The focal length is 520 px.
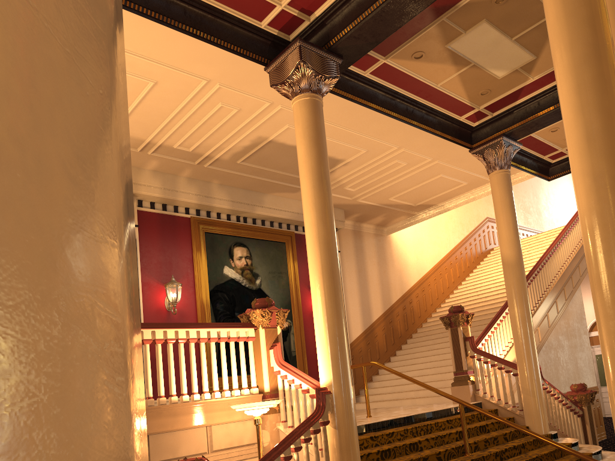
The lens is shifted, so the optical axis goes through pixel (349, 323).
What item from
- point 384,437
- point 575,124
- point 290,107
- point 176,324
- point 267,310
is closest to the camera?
point 575,124

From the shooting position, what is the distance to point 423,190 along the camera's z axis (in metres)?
12.0

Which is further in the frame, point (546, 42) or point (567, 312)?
point (567, 312)

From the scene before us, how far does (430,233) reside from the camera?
1598cm

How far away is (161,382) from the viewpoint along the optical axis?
5.58 metres

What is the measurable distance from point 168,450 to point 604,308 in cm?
443

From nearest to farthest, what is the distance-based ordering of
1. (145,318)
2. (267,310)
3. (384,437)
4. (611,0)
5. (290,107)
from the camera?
(611,0), (267,310), (384,437), (290,107), (145,318)

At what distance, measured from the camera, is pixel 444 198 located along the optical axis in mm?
12718

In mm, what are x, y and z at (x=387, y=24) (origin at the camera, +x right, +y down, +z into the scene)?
(373, -3253, 5687)

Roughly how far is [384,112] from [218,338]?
4.05 m

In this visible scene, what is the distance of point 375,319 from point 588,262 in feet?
34.6

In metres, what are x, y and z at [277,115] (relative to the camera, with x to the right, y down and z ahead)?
(-1.14, -3.20, 8.04)

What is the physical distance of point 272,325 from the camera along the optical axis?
661 centimetres

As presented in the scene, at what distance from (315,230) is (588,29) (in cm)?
325

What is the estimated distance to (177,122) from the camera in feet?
25.9

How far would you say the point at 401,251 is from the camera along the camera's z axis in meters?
14.9

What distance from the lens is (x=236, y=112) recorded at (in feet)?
25.7

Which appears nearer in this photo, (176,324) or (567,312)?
(176,324)

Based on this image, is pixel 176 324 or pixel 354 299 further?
pixel 354 299

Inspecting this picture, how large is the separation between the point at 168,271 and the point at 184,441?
486 centimetres

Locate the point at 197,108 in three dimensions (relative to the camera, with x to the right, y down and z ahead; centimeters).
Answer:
(-225, -312, 760)

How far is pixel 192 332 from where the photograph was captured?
5905 mm

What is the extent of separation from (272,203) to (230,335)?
5.59 metres
